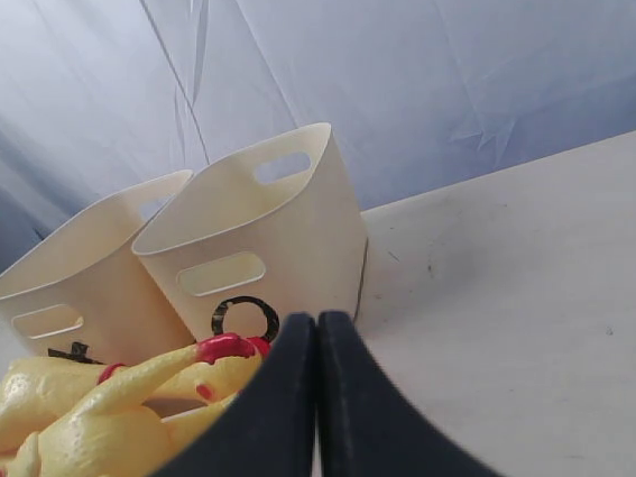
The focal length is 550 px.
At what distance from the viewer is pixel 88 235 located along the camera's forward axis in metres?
0.711

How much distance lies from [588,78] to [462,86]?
0.535 feet

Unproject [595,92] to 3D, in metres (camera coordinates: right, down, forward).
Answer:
(0.377, -0.199, 0.749)

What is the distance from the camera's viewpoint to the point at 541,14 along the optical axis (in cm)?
70.7

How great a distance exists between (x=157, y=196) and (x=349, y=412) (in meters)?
0.699

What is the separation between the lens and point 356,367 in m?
0.092

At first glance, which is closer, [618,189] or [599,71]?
[618,189]

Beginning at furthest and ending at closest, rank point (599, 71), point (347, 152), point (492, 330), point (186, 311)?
point (347, 152) > point (599, 71) > point (186, 311) > point (492, 330)

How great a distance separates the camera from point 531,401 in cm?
37.1

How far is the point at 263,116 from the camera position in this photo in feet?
2.795

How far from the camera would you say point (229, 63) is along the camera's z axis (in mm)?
817

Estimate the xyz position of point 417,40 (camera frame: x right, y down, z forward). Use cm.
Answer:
(13.8, -27.3, 75.1)

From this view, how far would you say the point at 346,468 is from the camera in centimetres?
6.6

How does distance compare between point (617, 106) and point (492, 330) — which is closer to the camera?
point (492, 330)

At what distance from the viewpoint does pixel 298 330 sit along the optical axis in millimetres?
107

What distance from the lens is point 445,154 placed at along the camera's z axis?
2.728 ft

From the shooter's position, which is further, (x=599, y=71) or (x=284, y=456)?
(x=599, y=71)

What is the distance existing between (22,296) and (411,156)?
0.557 metres

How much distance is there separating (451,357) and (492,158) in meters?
0.469

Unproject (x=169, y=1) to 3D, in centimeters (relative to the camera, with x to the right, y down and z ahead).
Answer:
(-21.3, -34.1, 78.3)

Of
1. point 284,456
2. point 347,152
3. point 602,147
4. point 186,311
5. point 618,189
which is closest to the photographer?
point 284,456

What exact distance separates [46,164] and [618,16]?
36.73 inches

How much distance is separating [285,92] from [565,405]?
0.604 metres
